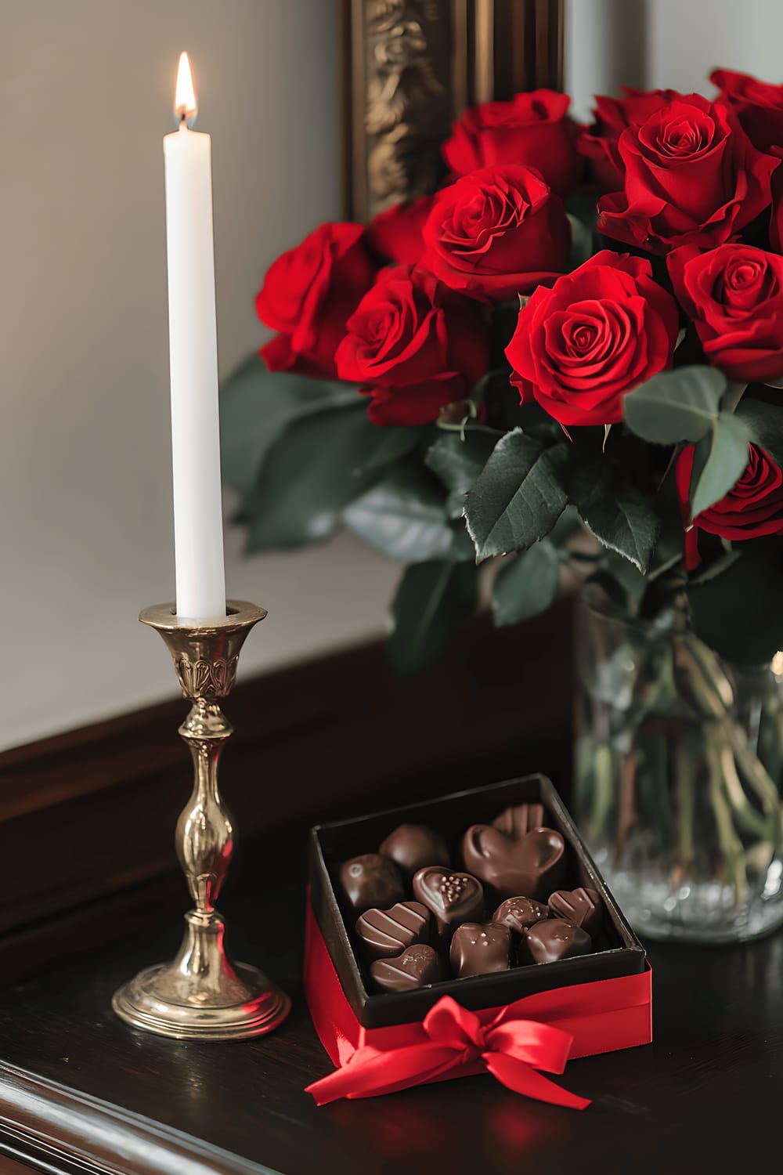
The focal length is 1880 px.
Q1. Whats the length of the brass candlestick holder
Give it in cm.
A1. 19.7cm

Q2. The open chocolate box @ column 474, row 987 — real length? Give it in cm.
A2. 14.9cm

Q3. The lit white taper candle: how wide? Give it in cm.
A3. 1.8cm

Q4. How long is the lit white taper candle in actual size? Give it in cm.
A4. 23.8cm

